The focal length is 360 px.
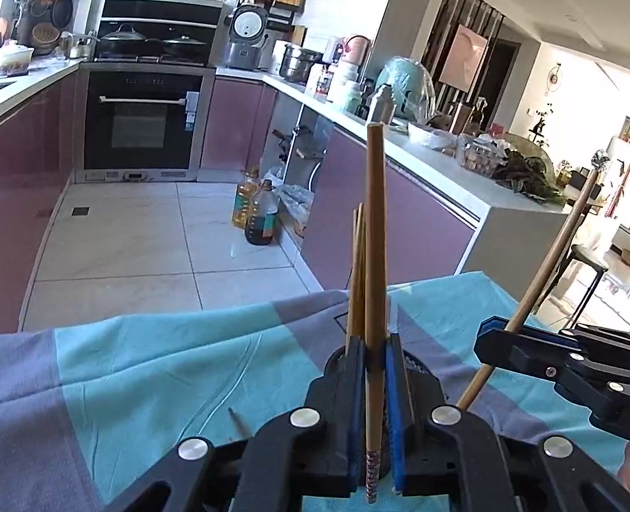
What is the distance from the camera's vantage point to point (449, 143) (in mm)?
1099

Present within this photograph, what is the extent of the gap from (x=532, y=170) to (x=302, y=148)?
1.125 m

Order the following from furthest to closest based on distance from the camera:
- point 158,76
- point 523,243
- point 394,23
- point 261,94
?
point 261,94 → point 158,76 → point 394,23 → point 523,243

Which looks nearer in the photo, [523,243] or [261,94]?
[523,243]

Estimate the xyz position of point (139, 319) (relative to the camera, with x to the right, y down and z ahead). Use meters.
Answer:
(-0.185, 0.064, 0.343)

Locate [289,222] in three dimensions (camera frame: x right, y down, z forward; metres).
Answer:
(-0.130, -0.170, 1.857)

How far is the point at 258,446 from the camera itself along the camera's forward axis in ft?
0.230

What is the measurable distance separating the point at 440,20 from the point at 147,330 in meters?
3.805

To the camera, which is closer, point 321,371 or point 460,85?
point 321,371

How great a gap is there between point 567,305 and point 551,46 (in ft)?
11.316

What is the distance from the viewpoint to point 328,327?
1.360 ft

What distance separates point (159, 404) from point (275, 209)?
1637 mm

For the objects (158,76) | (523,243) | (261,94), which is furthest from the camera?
(261,94)

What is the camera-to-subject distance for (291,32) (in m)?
2.429

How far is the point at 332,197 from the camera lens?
4.736 ft

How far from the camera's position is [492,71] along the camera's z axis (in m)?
3.729

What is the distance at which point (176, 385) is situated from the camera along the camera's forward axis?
0.299 metres

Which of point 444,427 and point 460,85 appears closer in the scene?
point 444,427

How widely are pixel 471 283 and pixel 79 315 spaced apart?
53.31 inches

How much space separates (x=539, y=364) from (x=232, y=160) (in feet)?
8.136

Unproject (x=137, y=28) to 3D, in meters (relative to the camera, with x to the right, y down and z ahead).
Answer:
(-1.247, -1.472, 1.849)

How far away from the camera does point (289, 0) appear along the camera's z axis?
228.7cm

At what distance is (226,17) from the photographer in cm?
217.3
